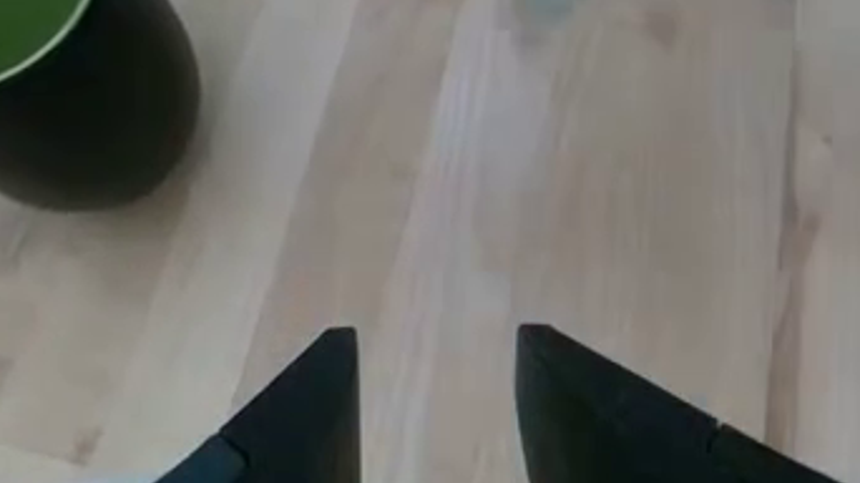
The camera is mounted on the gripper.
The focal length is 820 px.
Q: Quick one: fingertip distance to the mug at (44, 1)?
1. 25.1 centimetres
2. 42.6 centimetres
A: 1.
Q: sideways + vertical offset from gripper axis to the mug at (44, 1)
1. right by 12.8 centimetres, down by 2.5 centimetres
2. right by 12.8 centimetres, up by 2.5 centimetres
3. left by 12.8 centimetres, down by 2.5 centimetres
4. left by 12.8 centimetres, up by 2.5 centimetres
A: 4.
